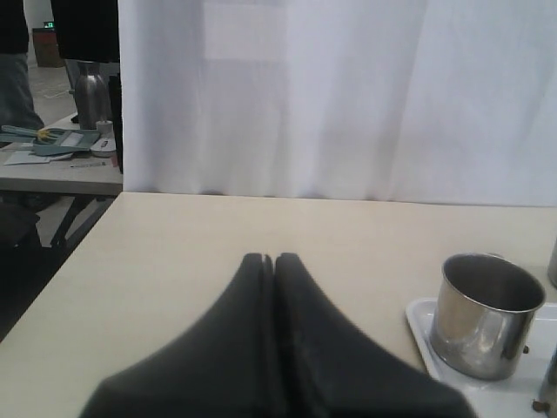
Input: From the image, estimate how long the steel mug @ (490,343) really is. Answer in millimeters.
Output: Maybe 110 millimeters.
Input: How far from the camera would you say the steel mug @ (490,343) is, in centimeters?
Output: I'd estimate 36.0 centimeters.
